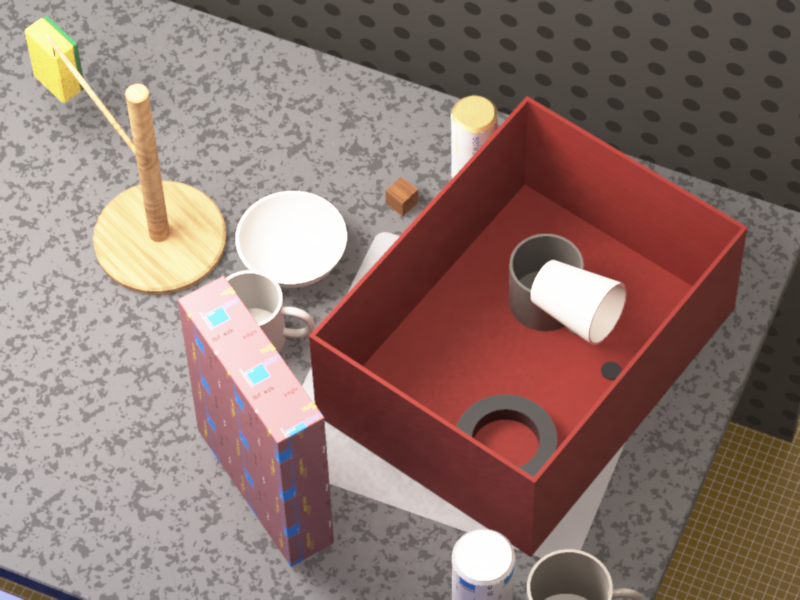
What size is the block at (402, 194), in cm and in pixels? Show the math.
Actual size ≈ 3.7 cm
Edge pixels: (390, 207), (412, 185)
Apparent size = √((412 - 390)² + (207 - 185)²) = 31 px
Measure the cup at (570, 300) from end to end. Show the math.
Actual size ≈ 10.6 cm
Edge pixels: (532, 288), (619, 317)
Apparent size = √((619 - 532)² + (317 - 288)²) = 92 px
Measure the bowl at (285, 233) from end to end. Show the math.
Actual size ≈ 12.2 cm
Edge pixels: (246, 212), (337, 262)
Apparent size = √((337 - 246)² + (262 - 212)²) = 104 px
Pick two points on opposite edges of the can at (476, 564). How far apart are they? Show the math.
Actual size ≈ 6.5 cm
Edge pixels: (452, 564), (514, 564)
Apparent size = 514 - 452 = 62 px
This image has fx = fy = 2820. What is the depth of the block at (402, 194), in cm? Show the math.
Depth = focal length × actual size / apparent size = 2820 × 3.7 / 31 = 336.6 cm
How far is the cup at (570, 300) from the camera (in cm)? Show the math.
Depth = focal length × actual size / apparent size = 2820 × 10.6 / 92 = 324.9 cm
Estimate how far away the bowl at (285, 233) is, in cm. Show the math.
Depth = focal length × actual size / apparent size = 2820 × 12.2 / 104 = 330.8 cm
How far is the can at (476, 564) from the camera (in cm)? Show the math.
Depth = focal length × actual size / apparent size = 2820 × 6.5 / 62 = 295.6 cm
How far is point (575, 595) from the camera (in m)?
3.05
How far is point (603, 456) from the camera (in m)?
3.11
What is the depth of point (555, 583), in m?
3.03
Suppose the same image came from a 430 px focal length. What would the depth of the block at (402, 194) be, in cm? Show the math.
Depth = focal length × actual size / apparent size = 430 × 3.7 / 31 = 51.3 cm
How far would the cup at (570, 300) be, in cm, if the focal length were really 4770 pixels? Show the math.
Depth = focal length × actual size / apparent size = 4770 × 10.6 / 92 = 549.6 cm
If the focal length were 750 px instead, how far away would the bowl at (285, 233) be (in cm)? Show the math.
Depth = focal length × actual size / apparent size = 750 × 12.2 / 104 = 88.0 cm
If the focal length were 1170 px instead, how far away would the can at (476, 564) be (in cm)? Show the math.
Depth = focal length × actual size / apparent size = 1170 × 6.5 / 62 = 122.7 cm
